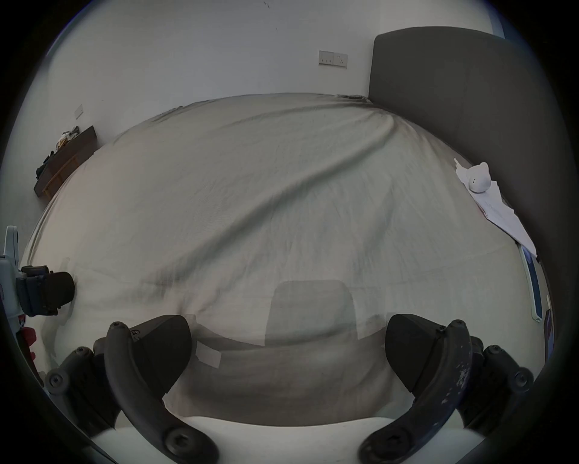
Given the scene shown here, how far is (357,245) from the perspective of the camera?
0.402ft

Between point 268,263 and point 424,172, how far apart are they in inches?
10.94

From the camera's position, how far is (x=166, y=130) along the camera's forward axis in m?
0.386

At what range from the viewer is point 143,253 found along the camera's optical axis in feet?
0.377

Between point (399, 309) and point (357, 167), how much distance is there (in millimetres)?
173

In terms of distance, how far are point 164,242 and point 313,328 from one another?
0.135 meters

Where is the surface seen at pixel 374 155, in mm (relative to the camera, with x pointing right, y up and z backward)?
(132, 120, -229)

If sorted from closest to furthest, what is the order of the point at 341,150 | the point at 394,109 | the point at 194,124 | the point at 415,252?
the point at 415,252 → the point at 341,150 → the point at 194,124 → the point at 394,109

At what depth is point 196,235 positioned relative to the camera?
12.7 centimetres

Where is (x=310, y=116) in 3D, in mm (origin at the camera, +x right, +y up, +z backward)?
(51, 289, -364)

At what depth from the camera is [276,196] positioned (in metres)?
0.157

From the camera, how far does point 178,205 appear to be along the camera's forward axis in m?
0.153

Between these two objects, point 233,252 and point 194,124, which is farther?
point 194,124

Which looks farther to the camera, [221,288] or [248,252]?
[248,252]

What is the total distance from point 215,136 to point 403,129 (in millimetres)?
513

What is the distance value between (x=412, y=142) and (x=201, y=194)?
1.505ft

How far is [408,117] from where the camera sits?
20.54 inches

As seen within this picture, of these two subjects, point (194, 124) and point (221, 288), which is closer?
point (221, 288)

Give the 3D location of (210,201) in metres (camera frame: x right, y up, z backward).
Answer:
(-0.078, 0.031, -0.155)

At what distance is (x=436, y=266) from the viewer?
10.8cm

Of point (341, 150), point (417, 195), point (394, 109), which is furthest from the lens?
point (394, 109)

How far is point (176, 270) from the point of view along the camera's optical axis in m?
0.106

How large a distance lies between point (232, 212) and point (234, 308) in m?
0.087
